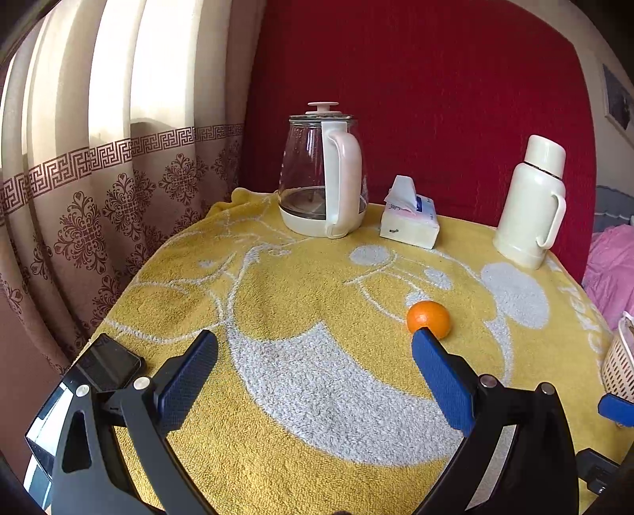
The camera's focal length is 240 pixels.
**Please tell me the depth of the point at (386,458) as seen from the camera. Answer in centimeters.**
11.9cm

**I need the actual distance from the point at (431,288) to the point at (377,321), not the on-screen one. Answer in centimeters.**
8.9cm

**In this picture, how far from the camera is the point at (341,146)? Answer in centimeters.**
26.2cm

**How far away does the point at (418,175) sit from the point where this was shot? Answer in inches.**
31.8in

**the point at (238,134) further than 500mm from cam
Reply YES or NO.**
YES

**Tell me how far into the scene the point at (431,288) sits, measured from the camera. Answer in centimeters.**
26.6cm

